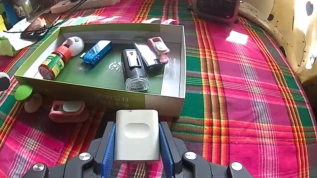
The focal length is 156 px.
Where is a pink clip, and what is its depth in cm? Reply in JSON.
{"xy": [159, 46], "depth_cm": 21.5}
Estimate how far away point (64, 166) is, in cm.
7.2
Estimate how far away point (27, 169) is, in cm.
12.9
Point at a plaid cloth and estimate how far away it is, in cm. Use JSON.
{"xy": [237, 82], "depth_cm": 19.0}
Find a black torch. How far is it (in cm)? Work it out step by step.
Location: (134, 69)
Edges: (122, 72), (145, 69)
Apparent size = sqrt((145 - 122)**2 + (72 - 69)**2) = 23 px
Physical size ~ 2.8 cm
Distance from the camera = focal length * physical size / apparent size = 156 * 2.8 / 23 = 19.0 cm
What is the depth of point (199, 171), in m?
0.063
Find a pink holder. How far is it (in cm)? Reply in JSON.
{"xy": [69, 109], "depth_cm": 15.6}
